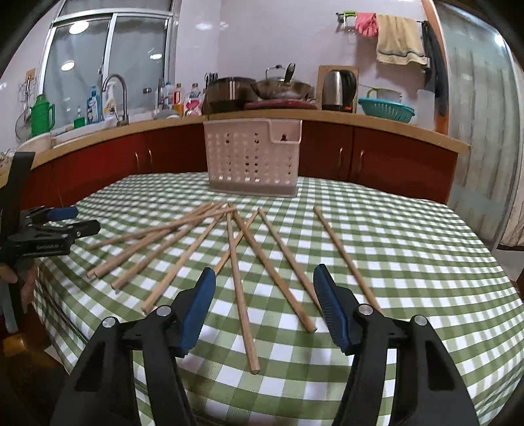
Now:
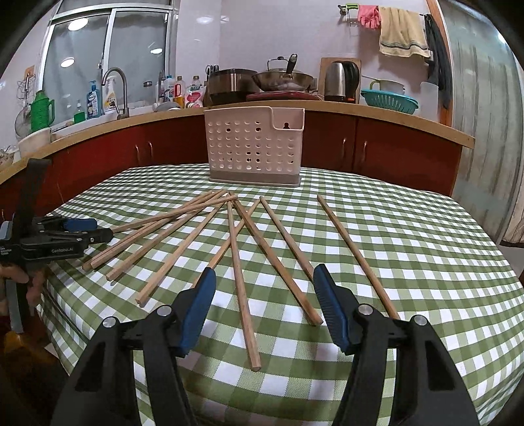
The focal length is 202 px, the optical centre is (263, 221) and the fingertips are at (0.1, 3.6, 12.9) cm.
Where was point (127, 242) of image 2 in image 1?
[130, 252]
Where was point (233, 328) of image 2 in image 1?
[234, 335]
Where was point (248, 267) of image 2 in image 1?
[247, 278]
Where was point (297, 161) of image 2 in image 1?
[294, 172]
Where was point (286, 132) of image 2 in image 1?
[284, 145]
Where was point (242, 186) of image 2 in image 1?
[241, 197]
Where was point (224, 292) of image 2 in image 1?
[225, 301]
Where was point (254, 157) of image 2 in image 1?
[253, 168]
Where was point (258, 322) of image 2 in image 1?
[256, 329]
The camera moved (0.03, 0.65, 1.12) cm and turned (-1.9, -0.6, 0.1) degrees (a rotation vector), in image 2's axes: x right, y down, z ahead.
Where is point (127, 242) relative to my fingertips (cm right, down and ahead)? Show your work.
Match in image 1: (130, 252)
Lens distortion: too large to triangulate
Depth ~ 20.1 cm
Right of the camera ~ -16.4 cm
Down from the camera ~ 2.6 cm
Offset = (right, down, depth) - fingertips = (-16.4, 2.6, 20.1) - (0.1, 3.6, 12.9) = (-16.5, -1.0, 7.2) cm
Between the fingers? no
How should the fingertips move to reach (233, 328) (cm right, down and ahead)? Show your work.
Match in image 1: (234, 335)
Lens distortion: too large to triangulate
Depth ~ 12.8 cm
Right of the camera ~ -2.1 cm
Down from the camera ~ 7.7 cm
Offset = (right, down, depth) - fingertips = (-2.1, 7.7, 12.8) - (0.1, 3.6, 12.9) = (-2.2, 4.1, -0.1) cm
Between the fingers? no
